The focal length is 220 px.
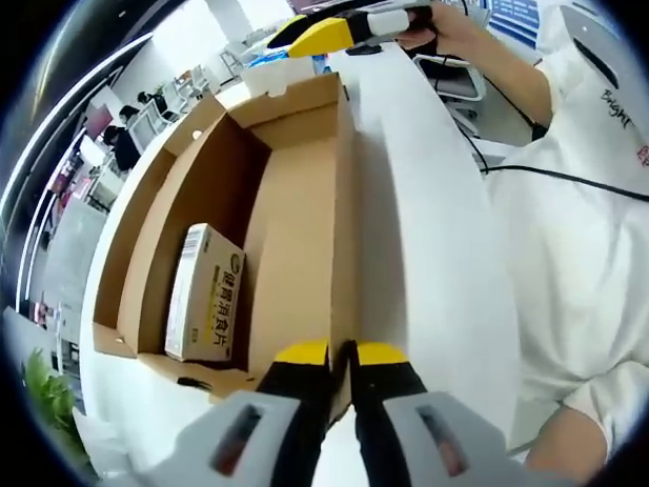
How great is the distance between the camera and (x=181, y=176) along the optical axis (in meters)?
0.197

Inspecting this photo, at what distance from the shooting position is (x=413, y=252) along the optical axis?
0.591ft

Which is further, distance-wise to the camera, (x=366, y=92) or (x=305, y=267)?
(x=366, y=92)

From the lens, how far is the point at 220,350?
17.3 centimetres

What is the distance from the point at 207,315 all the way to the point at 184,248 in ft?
0.208

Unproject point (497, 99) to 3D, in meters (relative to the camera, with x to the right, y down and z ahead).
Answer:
(1.645, -1.414, 1.296)

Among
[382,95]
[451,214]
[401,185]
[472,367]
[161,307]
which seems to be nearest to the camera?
[472,367]

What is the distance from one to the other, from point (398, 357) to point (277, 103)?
282 mm

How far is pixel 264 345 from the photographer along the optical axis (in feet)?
0.600

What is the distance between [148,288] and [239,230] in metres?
0.131

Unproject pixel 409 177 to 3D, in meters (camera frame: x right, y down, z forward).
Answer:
(0.090, -0.070, 0.215)

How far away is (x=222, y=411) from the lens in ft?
0.154

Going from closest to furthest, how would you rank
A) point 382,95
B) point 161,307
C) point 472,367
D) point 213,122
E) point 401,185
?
point 472,367 → point 161,307 → point 401,185 → point 213,122 → point 382,95

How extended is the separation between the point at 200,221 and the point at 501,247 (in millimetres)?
295

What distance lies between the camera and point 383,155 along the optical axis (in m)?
0.238

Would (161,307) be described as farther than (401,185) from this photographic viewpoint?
No

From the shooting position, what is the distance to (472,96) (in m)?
0.829

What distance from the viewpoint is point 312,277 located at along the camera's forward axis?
197mm

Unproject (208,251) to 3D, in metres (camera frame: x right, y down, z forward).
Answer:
(-0.105, 0.007, 0.180)

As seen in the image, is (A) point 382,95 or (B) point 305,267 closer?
(B) point 305,267

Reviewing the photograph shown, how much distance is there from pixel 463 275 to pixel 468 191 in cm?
9.0

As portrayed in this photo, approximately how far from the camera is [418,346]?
0.146 metres

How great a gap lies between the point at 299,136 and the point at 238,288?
0.690 feet
